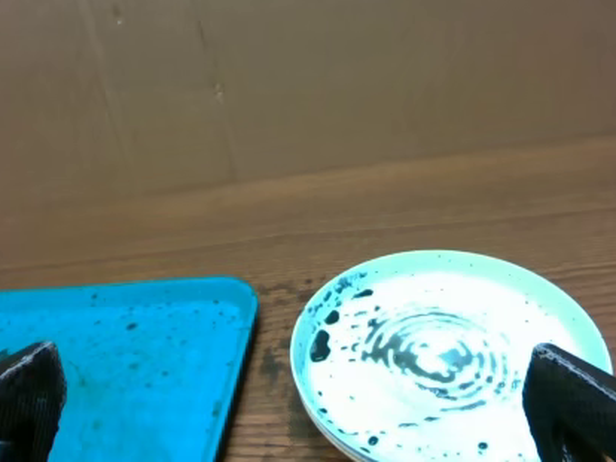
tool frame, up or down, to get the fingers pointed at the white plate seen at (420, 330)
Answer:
down
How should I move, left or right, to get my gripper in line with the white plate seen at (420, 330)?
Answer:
right
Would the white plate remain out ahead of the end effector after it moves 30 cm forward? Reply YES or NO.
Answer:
NO
